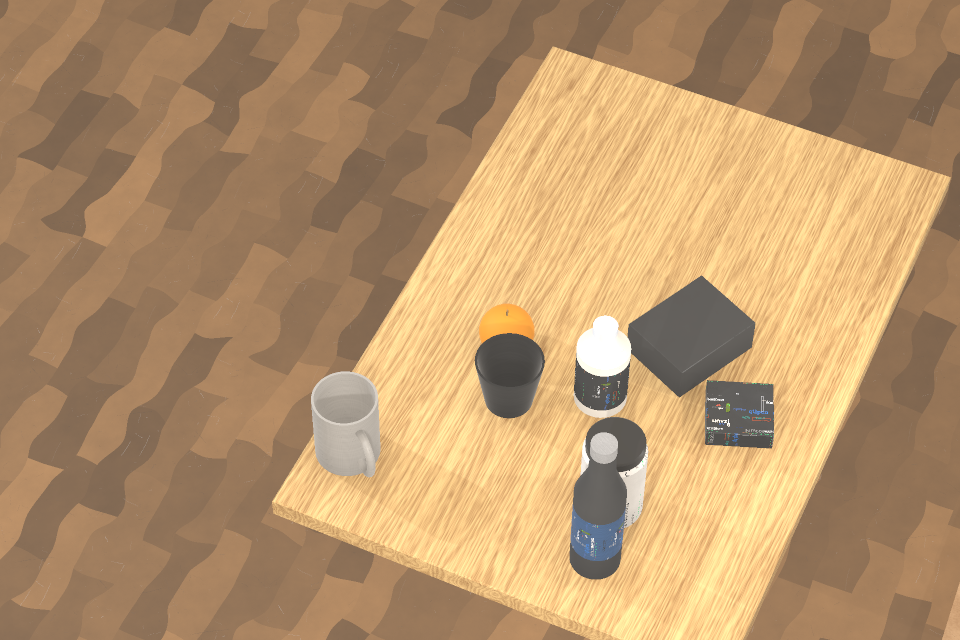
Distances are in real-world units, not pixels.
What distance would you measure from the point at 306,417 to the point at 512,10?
0.95 metres

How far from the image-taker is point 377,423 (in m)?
2.81

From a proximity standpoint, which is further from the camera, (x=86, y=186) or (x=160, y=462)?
(x=86, y=186)

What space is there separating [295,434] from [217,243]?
40.8cm

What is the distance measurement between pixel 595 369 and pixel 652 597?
11.08 inches

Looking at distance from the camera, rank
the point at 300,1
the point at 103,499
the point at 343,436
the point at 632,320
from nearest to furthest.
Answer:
1. the point at 343,436
2. the point at 632,320
3. the point at 103,499
4. the point at 300,1

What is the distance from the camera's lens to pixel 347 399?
2.85 metres

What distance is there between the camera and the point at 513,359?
2.91m

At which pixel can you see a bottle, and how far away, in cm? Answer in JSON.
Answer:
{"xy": [598, 512], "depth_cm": 264.7}

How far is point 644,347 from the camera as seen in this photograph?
2.92 meters

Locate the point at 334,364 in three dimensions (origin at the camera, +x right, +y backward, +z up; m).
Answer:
(-0.228, -3.722, -0.070)

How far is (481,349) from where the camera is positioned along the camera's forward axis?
2.87 meters

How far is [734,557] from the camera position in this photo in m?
2.78

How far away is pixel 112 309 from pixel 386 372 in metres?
0.97

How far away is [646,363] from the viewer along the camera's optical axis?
2941mm

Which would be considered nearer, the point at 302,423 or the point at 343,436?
the point at 343,436

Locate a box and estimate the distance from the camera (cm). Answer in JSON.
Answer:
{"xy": [690, 336], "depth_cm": 291.2}

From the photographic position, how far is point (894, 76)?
411.6 cm

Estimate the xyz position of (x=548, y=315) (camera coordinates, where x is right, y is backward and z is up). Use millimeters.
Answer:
(86, -2997, 6)
